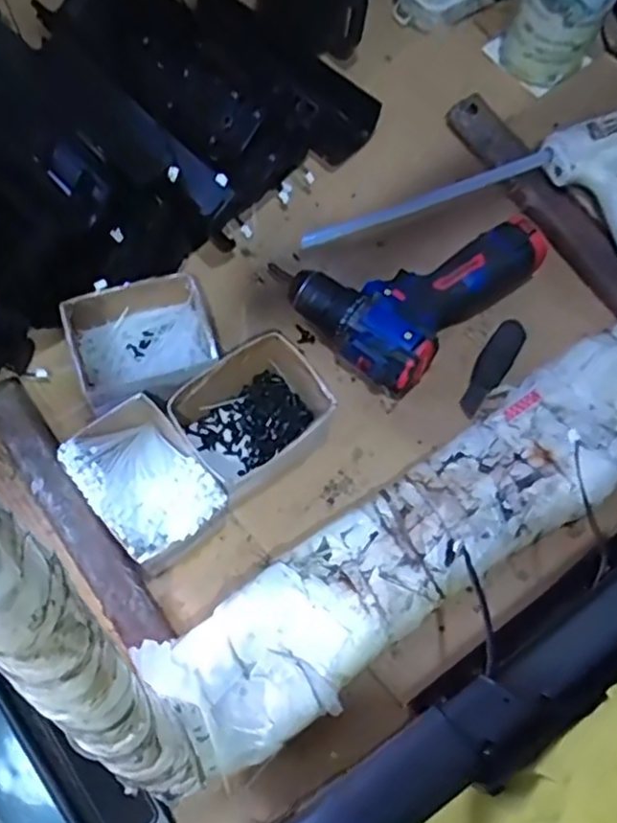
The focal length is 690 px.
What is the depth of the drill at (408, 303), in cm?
63.9
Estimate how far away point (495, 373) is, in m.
0.632
